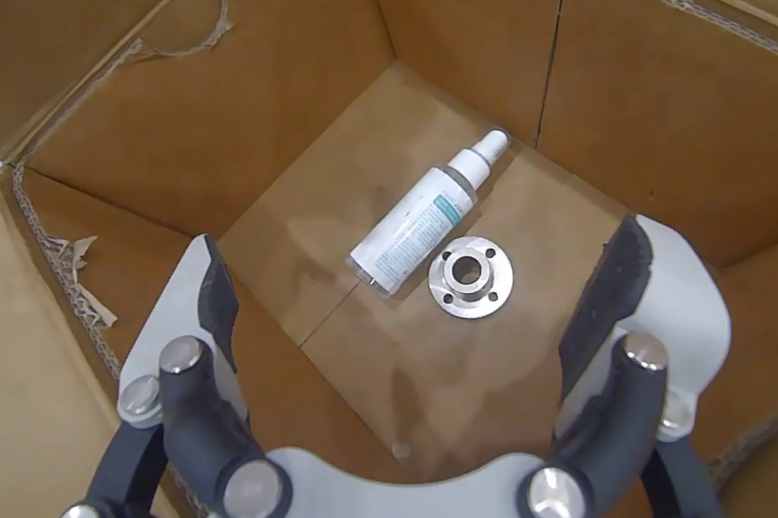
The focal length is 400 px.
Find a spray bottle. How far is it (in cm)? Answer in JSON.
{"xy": [421, 218], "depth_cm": 25.9}
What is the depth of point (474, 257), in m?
0.263
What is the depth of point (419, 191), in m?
0.265
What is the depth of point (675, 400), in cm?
7.7
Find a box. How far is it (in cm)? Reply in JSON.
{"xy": [728, 72], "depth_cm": 13.9}
